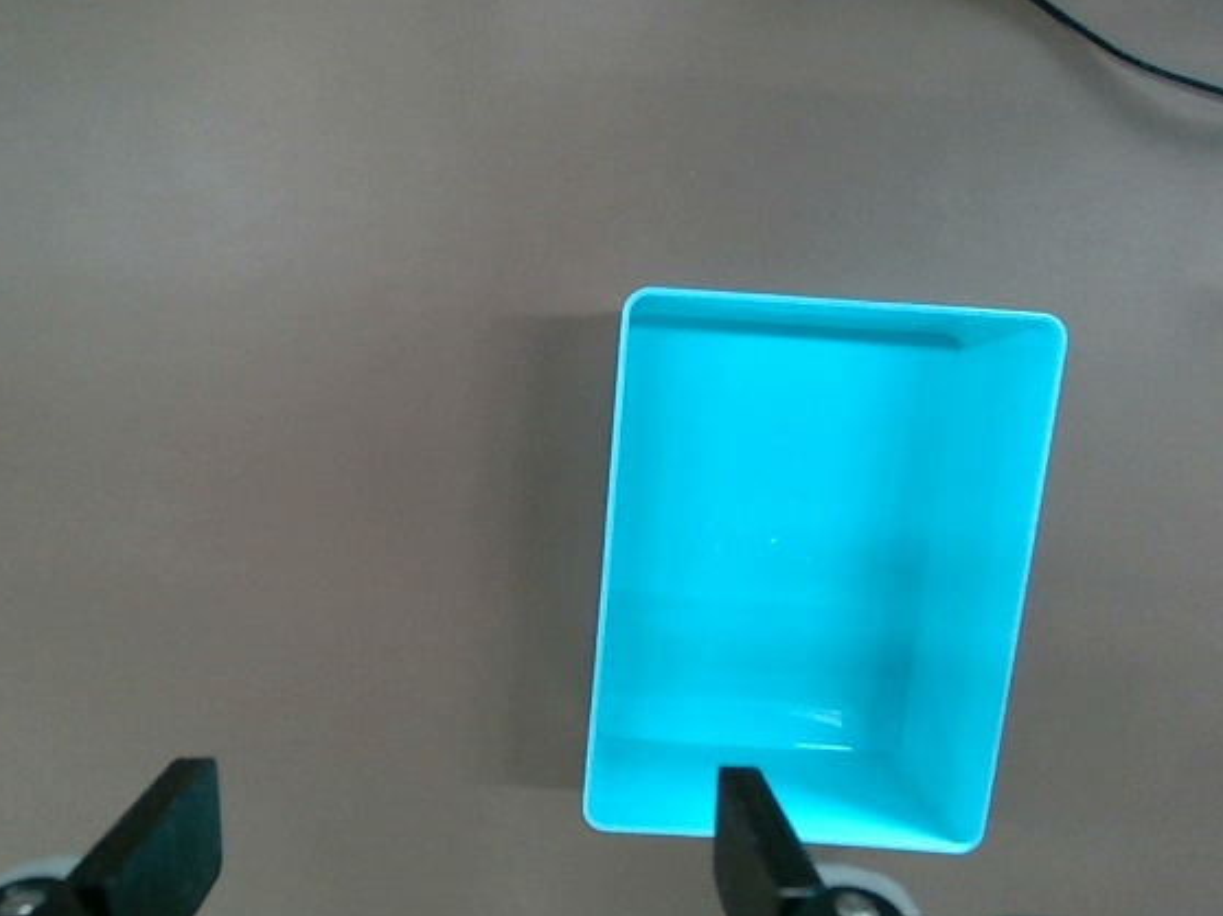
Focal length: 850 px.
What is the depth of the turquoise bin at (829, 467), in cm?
51.2
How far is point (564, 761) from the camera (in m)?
0.607
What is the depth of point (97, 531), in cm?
58.5
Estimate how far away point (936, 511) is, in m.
0.568
